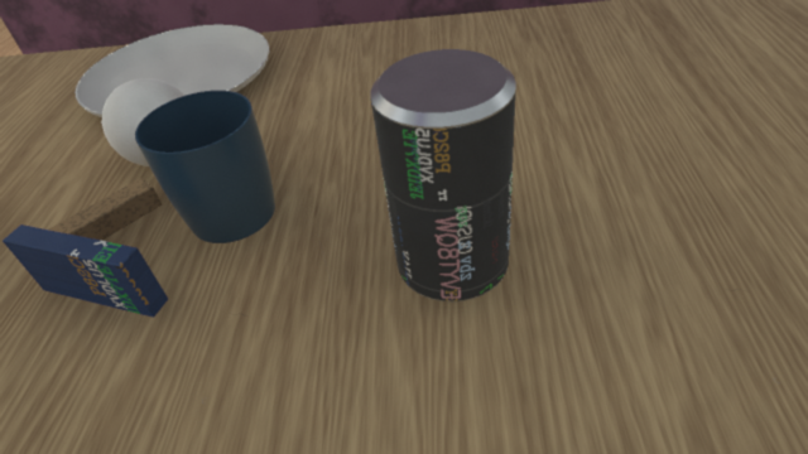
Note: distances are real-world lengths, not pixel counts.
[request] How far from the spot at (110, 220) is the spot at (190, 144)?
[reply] 3.0 inches
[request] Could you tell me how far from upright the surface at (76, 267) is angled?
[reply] 0 deg
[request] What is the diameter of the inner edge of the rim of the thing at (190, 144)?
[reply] 2.6 inches
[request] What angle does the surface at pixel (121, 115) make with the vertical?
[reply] 42 deg
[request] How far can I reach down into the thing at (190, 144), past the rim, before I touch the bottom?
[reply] 2.9 inches
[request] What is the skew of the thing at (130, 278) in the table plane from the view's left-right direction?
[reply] 19 deg
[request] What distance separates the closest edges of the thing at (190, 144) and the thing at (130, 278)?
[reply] 1.7 inches
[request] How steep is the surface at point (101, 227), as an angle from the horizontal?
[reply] 90 deg
